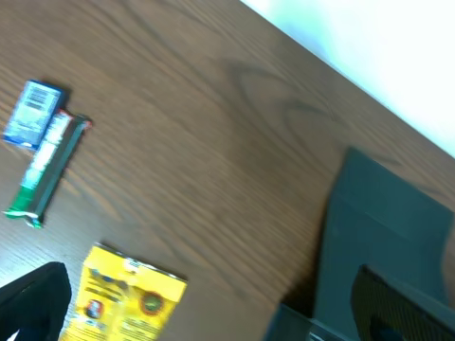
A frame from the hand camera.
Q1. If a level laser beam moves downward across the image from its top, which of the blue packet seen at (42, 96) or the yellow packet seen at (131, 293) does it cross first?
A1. the blue packet

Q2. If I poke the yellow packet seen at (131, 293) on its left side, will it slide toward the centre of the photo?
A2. yes

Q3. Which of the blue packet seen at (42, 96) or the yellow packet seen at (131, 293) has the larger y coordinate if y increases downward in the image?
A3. the yellow packet

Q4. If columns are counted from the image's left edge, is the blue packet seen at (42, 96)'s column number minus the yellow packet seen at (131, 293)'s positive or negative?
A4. negative

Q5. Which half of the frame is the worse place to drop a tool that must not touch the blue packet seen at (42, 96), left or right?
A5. left

